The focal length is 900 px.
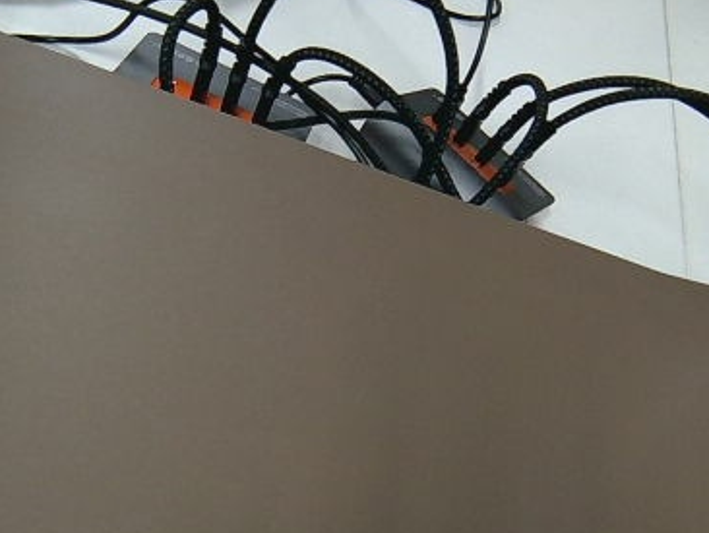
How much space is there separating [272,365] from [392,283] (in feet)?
0.21

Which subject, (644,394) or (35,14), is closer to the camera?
(644,394)

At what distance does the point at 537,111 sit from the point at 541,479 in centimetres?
17.6

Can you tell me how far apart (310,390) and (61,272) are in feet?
0.30

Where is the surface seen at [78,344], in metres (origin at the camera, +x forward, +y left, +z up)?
(0.279, 0.087, -0.024)

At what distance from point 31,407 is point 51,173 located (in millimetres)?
91

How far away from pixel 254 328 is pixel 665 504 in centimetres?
16.0

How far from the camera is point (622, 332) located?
0.37 m

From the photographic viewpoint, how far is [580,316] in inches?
14.37

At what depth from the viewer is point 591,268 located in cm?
38.3

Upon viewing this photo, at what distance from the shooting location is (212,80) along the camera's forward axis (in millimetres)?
432

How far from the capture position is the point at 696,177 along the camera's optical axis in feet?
1.89

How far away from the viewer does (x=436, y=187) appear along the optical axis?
42.6cm

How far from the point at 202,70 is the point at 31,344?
170 millimetres

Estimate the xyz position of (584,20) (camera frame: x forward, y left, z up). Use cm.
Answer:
(62.4, -15.3, 16.4)

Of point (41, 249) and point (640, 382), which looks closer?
point (41, 249)

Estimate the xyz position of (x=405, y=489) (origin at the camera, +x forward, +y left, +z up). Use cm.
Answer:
(29.1, -1.7, -7.3)

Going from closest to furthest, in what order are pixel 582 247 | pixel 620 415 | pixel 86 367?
1. pixel 86 367
2. pixel 620 415
3. pixel 582 247

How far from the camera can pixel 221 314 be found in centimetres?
30.5

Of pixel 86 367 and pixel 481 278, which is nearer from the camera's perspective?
pixel 86 367

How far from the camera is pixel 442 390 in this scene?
0.32 meters

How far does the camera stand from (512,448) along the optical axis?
1.035 ft

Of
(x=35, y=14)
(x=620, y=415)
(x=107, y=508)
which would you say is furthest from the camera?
(x=35, y=14)
